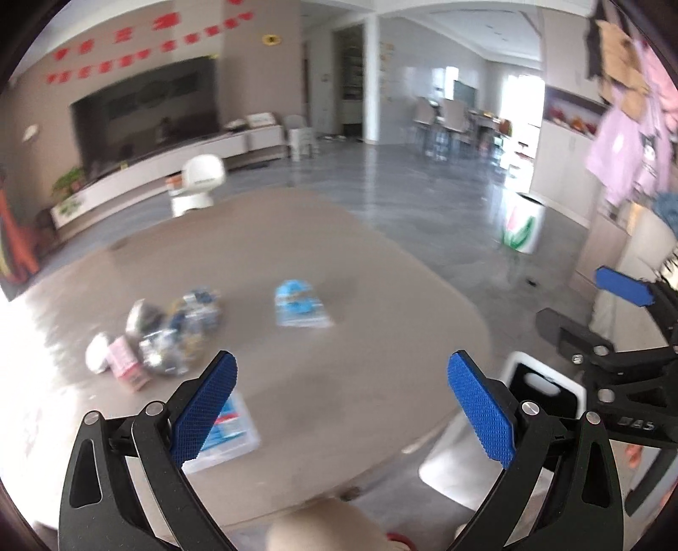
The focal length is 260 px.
Prompt: Now find how far the spot at (422,401) is from the white bin at pixel (457,464). Give it in cm. Roughly is fine.
Response: 28 cm

Prompt: Going by depth from the camera, is the blue packet at pixel (301,304) the nearer one relative to the flat blue-and-white packet at pixel (231,428)? Write 1 for yes and 0 for no.
Response: 0

Prompt: Which is nearer in depth, the white bin at pixel (457,464) or the pink carton at pixel (125,362)?
Response: the pink carton

Prompt: Tell me the distance from the viewpoint to the beige rounded table at pixel (339,263). Give it in cm. Roughly is fine.
Response: 38 cm

Prompt: is the camera less than 90 cm away from the spot at (140,218)
Write 1 for yes and 0 for no.
Response: 0

Prompt: Which object lies further away from the lens, the spot at (358,420) or the spot at (400,232)?
Response: the spot at (400,232)

